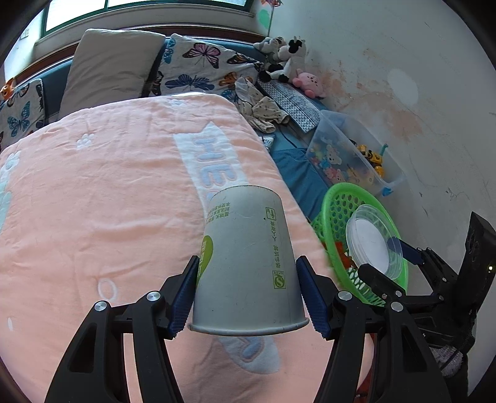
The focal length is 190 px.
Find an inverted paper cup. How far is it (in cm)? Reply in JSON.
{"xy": [245, 263], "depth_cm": 9.1}
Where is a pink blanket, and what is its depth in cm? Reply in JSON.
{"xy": [93, 201], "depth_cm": 19.4}
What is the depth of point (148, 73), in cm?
70.6
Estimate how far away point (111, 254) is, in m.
0.172
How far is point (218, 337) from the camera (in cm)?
16.4
